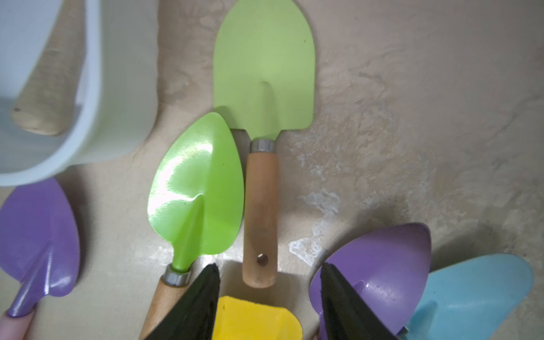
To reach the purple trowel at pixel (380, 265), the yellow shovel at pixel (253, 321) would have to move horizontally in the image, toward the right.
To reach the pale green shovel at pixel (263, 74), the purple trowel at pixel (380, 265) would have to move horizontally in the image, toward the left.
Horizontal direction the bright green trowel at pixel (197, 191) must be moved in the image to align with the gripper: right.
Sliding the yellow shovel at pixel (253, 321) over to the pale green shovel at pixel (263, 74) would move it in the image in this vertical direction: up.
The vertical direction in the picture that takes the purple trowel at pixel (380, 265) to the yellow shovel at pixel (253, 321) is down.
